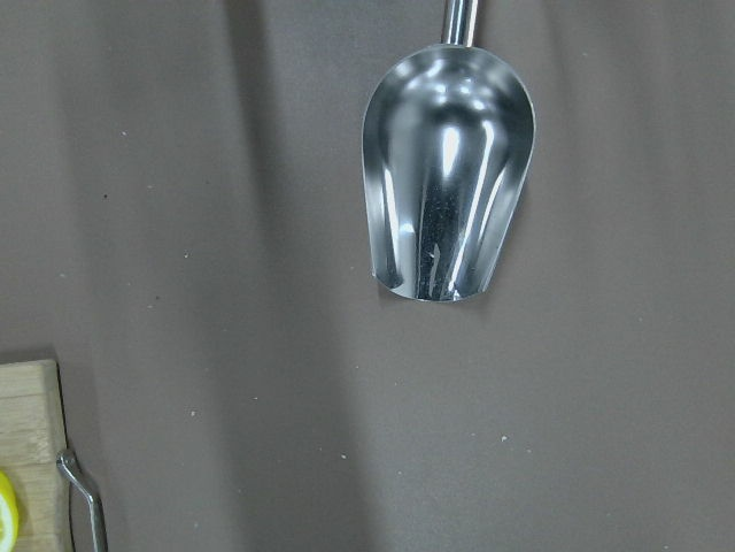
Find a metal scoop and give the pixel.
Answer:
column 449, row 184
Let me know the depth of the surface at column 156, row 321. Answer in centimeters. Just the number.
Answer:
34.7
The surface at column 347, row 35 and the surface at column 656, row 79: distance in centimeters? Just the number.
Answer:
19.6
